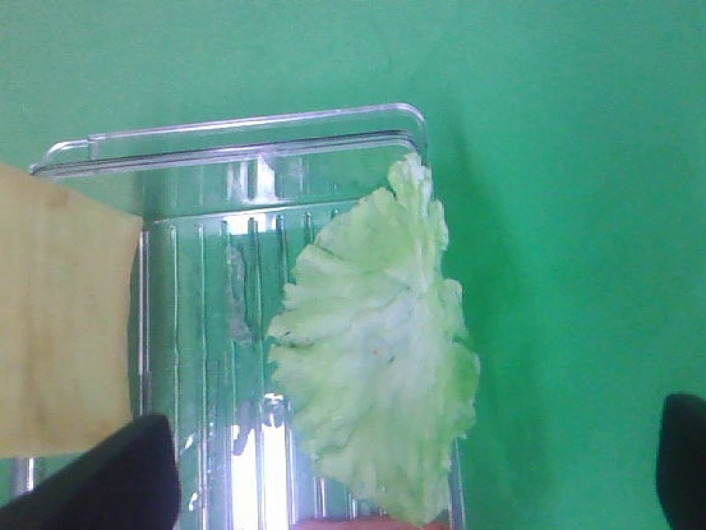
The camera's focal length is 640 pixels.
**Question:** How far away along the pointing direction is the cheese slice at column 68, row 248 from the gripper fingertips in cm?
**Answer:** 10.9 cm

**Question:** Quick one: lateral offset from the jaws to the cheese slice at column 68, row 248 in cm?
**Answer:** Left: 11.3 cm

